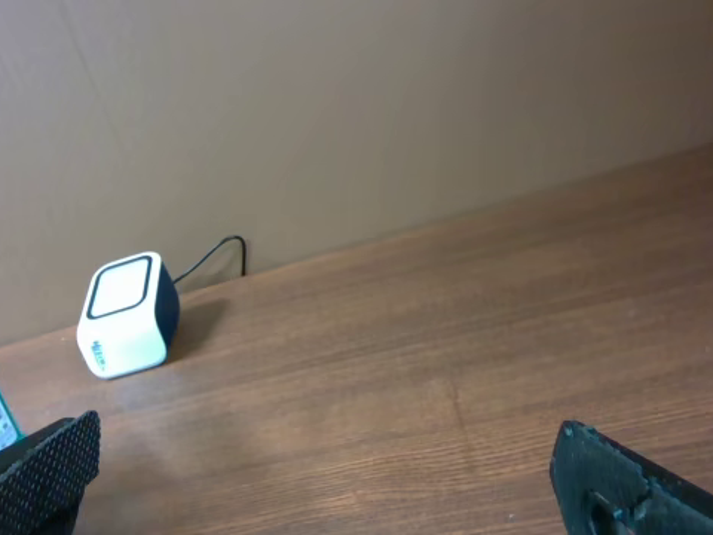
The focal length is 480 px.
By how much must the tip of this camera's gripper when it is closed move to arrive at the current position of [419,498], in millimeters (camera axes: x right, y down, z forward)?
(45, 103, 196)

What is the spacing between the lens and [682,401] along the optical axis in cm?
30.5

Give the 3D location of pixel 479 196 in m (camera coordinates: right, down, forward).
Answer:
(0.155, -0.090, 0.628)

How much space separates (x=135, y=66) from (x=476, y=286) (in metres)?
0.44

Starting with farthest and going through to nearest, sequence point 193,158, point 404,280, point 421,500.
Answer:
point 193,158 > point 404,280 > point 421,500

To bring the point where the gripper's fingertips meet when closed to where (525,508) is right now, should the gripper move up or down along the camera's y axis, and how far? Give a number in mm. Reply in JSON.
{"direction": "down", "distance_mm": 98}

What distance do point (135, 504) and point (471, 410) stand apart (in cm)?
25.1

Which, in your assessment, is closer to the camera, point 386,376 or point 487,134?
point 386,376

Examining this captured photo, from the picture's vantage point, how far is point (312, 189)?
60.7cm

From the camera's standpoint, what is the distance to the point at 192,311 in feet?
1.95

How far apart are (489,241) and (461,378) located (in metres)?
0.22

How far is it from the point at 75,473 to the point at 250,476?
0.899ft

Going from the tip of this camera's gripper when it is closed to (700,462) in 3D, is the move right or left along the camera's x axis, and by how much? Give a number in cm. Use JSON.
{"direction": "right", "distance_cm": 19.0}

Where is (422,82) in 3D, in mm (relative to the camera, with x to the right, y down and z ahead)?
(75, -213, 561)

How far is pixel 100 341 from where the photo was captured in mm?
481

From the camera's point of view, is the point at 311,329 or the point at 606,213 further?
the point at 606,213

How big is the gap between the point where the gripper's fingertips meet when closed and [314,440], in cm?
27.5

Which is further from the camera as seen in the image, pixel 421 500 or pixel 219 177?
pixel 219 177

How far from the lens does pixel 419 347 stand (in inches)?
16.45

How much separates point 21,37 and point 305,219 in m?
0.38

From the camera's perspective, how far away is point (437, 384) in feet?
1.22

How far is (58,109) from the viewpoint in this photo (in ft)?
1.77

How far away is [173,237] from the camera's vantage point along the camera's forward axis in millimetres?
621

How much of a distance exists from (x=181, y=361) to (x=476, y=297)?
0.31m

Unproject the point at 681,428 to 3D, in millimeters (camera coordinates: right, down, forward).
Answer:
(186, 93, 290)

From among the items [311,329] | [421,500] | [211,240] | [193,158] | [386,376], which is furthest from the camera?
[211,240]

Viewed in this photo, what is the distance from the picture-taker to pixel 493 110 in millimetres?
582
